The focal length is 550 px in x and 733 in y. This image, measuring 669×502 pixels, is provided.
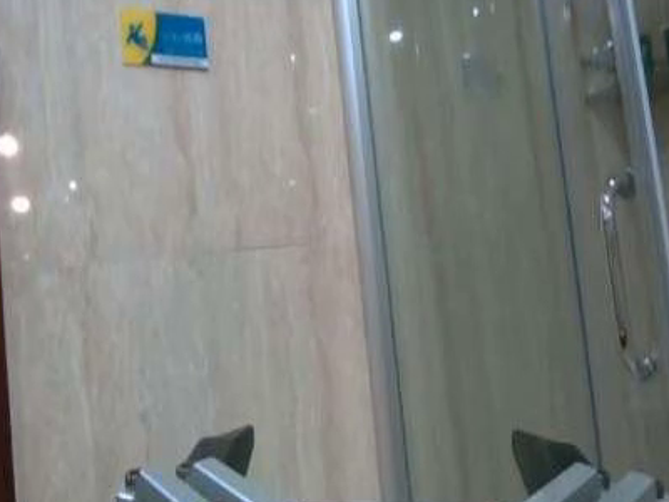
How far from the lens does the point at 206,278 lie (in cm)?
79.7

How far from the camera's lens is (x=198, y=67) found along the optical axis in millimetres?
833

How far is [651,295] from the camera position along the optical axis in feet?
1.76

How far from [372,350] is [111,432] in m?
0.40

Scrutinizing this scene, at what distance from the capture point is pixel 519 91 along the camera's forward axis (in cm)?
67.0

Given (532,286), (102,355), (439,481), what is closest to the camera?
(532,286)

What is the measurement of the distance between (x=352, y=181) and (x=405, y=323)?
0.20 metres

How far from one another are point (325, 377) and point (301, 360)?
4.5cm

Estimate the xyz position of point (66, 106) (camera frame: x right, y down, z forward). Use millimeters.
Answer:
(-358, -146, 746)

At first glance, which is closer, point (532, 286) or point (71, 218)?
point (532, 286)

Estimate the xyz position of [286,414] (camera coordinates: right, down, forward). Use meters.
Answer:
(-0.070, 0.184, 0.827)

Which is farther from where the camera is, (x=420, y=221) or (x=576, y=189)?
(x=420, y=221)

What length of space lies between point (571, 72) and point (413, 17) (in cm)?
35.4

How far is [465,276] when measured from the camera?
2.497 feet

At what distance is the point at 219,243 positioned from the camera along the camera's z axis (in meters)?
0.81

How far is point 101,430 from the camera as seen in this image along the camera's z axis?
71.3 cm

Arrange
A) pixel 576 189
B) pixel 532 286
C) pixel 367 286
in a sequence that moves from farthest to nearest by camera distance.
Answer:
1. pixel 367 286
2. pixel 532 286
3. pixel 576 189

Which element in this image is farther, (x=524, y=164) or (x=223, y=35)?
(x=223, y=35)

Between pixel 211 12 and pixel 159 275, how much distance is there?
1.042ft

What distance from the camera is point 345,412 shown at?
2.858ft

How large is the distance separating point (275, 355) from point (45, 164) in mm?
366

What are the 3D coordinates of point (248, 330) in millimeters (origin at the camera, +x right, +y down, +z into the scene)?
(-126, 88, 816)

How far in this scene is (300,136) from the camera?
0.89 meters
